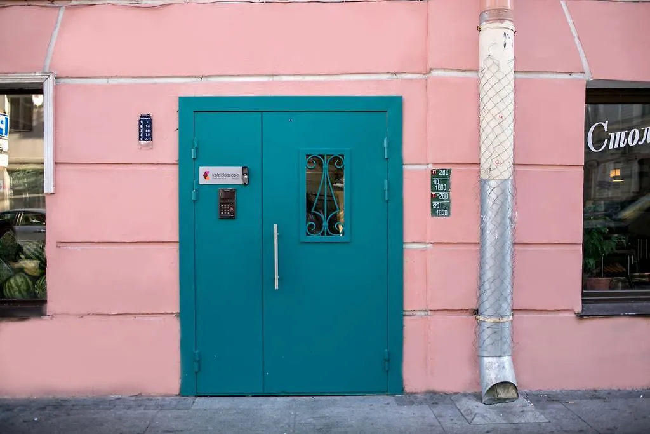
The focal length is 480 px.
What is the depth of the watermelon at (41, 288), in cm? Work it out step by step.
Edges: (41, 276), (41, 299)
Actual span ≈ 20.9 cm
Span in pixels = 299 - 276 = 23 px
Distance = focal length · actual span / span in pixels = 480 · 20.9 / 23 = 436.2 cm
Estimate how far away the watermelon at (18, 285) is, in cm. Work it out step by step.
Edges: (2, 285), (33, 285)
Actual span ≈ 28.1 cm
Span in pixels = 33 - 2 = 31 px
Distance = focal length · actual span / span in pixels = 480 · 28.1 / 31 = 435.1 cm
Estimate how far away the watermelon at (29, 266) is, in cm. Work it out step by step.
Edges: (18, 260), (44, 272)
Actual span ≈ 26.3 cm
Span in pixels = √((44 - 18)² + (272 - 260)²) = 29 px
Distance = focal length · actual span / span in pixels = 480 · 26.3 / 29 = 435.3 cm
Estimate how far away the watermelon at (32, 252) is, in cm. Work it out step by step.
Edges: (19, 244), (45, 244)
Actual span ≈ 23.2 cm
Span in pixels = 45 - 19 = 26 px
Distance = focal length · actual span / span in pixels = 480 · 23.2 / 26 = 428.3 cm
